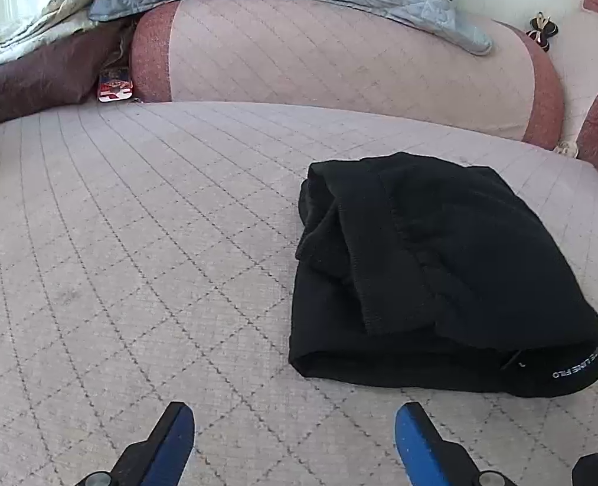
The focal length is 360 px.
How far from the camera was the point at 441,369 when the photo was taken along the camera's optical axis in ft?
0.537

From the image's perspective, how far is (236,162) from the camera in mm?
340

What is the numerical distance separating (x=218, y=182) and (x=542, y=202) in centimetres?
35.2

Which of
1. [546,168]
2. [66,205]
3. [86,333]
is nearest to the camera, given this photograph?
[86,333]

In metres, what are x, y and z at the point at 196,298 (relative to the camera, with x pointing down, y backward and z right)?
(0.031, -0.203, -0.059)

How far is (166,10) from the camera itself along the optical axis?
49.4 centimetres

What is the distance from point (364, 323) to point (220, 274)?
0.320 feet

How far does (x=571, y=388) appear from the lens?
0.526 ft

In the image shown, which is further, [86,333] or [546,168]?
[546,168]

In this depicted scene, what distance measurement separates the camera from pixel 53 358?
0.160 metres

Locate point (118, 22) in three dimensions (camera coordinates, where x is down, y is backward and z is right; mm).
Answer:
(-395, -487, -296)

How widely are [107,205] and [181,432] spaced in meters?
0.240

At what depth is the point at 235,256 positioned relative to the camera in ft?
0.766

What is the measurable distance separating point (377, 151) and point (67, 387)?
35.8cm

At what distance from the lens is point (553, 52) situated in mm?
594

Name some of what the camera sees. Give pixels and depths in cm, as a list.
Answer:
- pink bolster (345, 56): 50.9 cm
- quilted pink bed cover (119, 268): 21.8 cm

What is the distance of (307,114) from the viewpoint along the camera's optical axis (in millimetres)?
473

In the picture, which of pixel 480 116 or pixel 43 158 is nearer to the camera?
pixel 43 158
